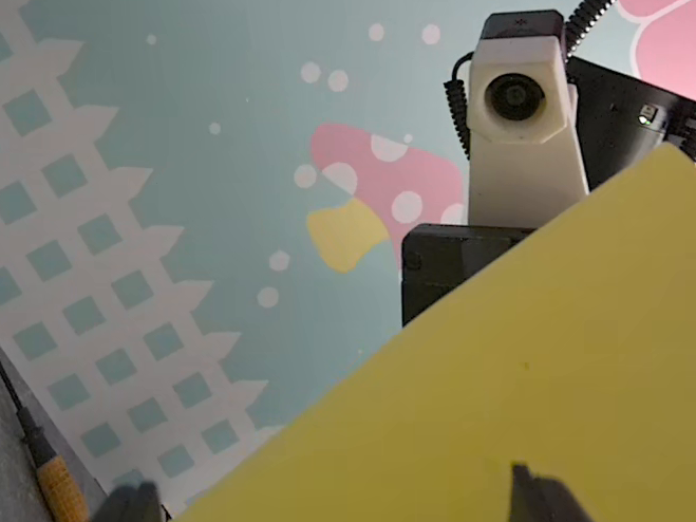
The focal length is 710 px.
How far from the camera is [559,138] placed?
10.63 inches

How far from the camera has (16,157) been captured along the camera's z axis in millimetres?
597

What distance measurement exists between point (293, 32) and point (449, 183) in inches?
8.40

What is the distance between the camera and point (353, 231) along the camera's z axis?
0.703 metres

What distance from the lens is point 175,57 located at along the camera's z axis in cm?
59.3

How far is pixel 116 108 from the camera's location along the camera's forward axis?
0.599 m

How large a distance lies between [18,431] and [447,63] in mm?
463

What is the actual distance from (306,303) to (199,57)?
0.835 feet

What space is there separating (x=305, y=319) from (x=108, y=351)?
0.192 metres

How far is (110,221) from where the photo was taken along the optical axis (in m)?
0.640

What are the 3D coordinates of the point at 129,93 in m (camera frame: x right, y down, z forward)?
(-0.191, -0.138, 0.596)

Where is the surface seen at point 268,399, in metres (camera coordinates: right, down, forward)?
(-0.082, 0.126, 0.757)

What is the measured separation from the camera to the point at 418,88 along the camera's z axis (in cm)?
65.7

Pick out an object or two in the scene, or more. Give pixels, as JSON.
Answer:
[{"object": "sheet", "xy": [562, 386]}]

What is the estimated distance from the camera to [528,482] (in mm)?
96
